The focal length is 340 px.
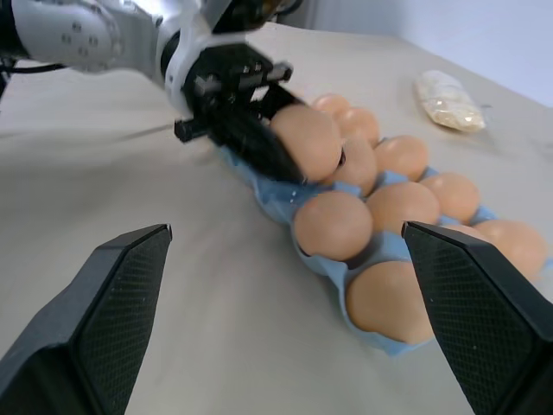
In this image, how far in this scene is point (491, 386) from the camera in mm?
65

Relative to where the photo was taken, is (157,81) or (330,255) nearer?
(330,255)

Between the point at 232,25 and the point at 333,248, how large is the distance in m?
0.153

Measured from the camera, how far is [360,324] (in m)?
0.178

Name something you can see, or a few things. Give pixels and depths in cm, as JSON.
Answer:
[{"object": "light blue egg carton", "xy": [275, 204], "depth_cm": 23.6}]

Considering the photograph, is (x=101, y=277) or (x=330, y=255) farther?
(x=330, y=255)

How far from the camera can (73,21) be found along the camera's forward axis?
22.8 cm

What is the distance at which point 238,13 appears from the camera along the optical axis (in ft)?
0.683

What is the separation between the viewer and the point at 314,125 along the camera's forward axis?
205 millimetres

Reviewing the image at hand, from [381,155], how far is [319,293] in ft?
0.430

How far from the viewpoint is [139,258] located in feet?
0.260

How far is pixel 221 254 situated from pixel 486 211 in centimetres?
19.2

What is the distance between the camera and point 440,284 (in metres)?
0.084

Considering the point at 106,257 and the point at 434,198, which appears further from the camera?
the point at 434,198

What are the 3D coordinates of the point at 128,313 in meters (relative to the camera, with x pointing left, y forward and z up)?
(0.030, 0.072, -0.023)

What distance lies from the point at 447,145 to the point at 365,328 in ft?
1.023

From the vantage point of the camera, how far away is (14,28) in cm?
22.5

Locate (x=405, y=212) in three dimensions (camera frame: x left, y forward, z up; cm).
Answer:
(-8.6, 21.9, -0.4)
